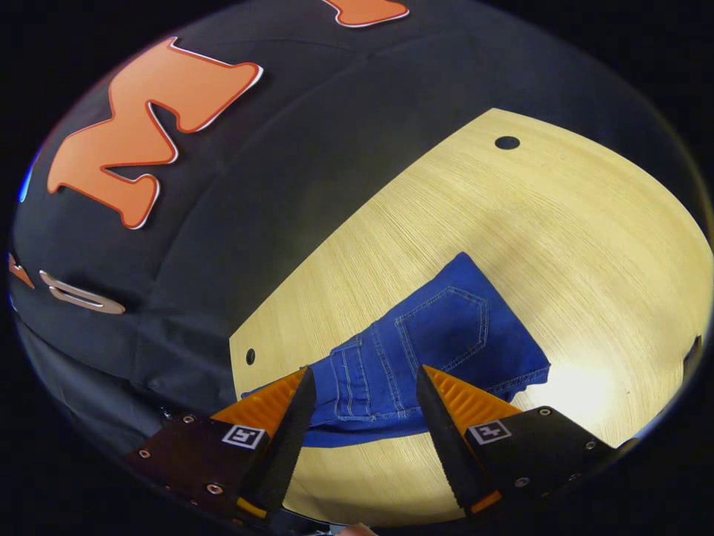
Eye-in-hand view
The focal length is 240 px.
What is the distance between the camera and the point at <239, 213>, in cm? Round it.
Roughly 37 centimetres
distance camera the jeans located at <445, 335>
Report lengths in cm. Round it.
Roughly 27 centimetres
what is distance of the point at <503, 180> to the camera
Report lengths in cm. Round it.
Roughly 31 centimetres
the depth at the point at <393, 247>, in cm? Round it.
Roughly 40 centimetres
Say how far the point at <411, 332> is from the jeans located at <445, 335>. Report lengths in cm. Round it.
Roughly 5 centimetres
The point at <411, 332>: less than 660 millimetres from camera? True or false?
True
